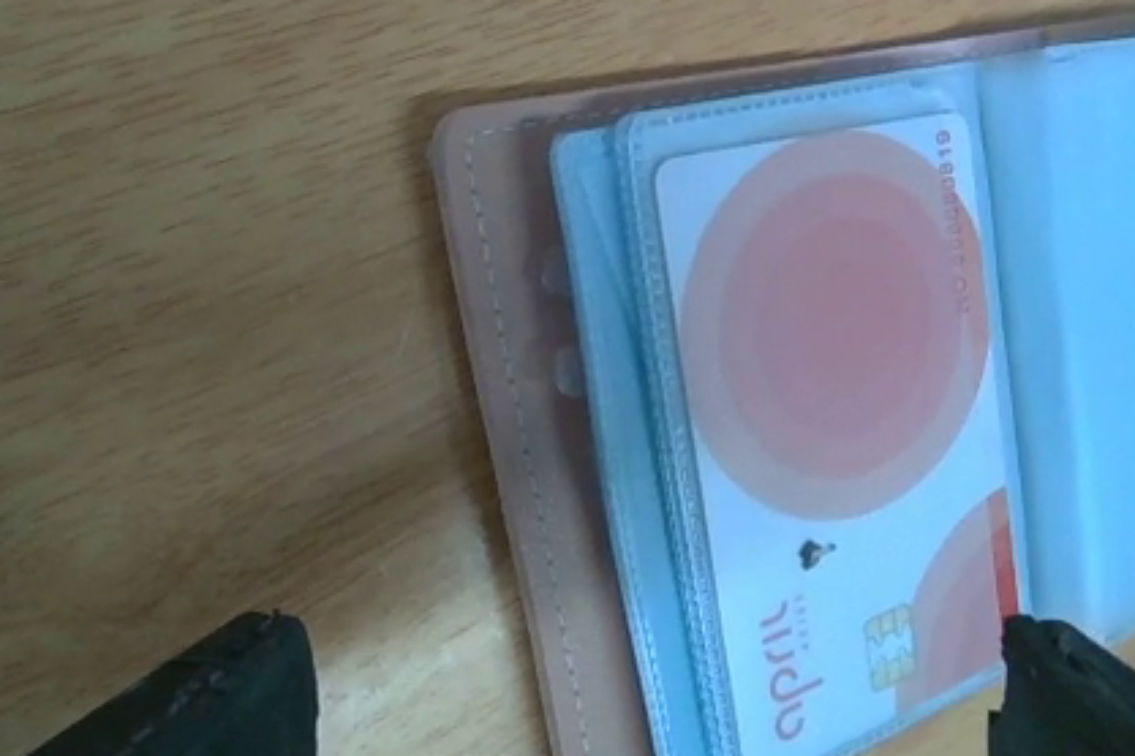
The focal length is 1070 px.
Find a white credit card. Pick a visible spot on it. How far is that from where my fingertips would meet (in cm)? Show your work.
Where the fingertips would meet: pixel (651, 676), depth ≈ 9.5 cm
White credit card: pixel (826, 267), depth ≈ 14.4 cm
Ahead = object depth − fingertip depth = 14.4 − 9.5 = 4.9 cm
Right of the fingertips ≈ 2.4 cm
Down from the fingertips ≈ -3.8 cm
Distance = √(ahead² + right² + down²) = √(4.9² + 2.4² + (-3.8)²) = 6.6 cm
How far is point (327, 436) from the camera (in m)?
0.127
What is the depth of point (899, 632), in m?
0.154
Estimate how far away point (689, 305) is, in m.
0.134
